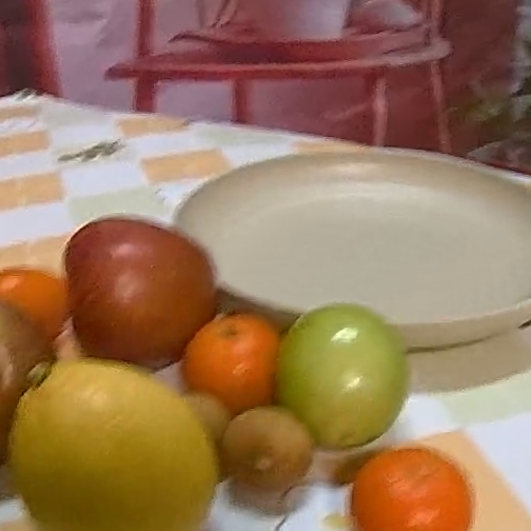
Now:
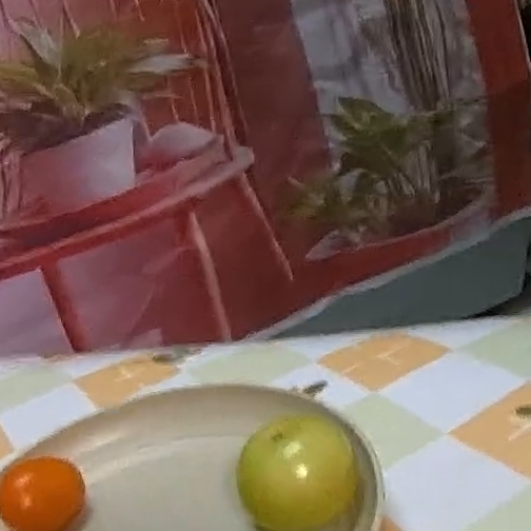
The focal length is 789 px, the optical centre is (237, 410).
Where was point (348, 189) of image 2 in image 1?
[520, 109]
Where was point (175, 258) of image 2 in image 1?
[353, 114]
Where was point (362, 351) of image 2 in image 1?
out of view
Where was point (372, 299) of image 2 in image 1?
hidden
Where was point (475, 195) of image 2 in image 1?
out of view
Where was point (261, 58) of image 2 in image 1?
out of view
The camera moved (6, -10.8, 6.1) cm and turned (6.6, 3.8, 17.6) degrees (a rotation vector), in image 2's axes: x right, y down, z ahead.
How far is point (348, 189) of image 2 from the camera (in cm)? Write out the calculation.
Same point in image 1: (520, 109)
Lens distortion: too large to triangulate
Depth ≈ 107.2 cm
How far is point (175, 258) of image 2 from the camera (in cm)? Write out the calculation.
Same point in image 1: (353, 114)
Lens distortion: too large to triangulate
Depth ≈ 100.2 cm
